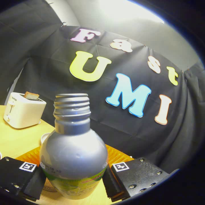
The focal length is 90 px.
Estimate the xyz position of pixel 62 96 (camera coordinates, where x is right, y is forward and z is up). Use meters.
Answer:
(-0.032, 0.071, 0.006)

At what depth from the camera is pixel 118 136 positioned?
647mm

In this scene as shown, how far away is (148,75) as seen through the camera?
2.501 ft

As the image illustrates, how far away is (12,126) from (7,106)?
0.11m

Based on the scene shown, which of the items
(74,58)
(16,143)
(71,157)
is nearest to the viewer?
(71,157)

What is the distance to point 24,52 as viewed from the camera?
599 millimetres

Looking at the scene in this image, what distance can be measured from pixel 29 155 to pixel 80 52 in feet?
2.96

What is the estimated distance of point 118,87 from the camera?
27.77 inches

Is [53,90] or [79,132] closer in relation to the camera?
[79,132]

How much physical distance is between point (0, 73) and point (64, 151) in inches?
41.98

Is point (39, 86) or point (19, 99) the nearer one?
point (19, 99)

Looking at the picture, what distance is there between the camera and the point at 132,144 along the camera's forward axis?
646 millimetres

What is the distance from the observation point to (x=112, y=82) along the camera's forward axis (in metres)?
0.71

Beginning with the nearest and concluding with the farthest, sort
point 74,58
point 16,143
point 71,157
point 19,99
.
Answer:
point 71,157 → point 16,143 → point 19,99 → point 74,58

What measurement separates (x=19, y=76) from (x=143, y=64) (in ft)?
4.16

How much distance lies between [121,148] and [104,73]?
68.3 cm

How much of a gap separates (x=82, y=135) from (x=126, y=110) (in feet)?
2.10

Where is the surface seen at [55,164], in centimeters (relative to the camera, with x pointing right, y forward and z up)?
(-3.2, 5.2, -5.7)

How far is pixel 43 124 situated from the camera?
477 mm

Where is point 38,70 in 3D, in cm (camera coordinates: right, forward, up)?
(-57.1, 67.3, 36.2)

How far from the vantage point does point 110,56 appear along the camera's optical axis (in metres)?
0.76

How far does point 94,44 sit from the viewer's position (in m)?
0.77

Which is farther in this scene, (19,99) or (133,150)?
(133,150)
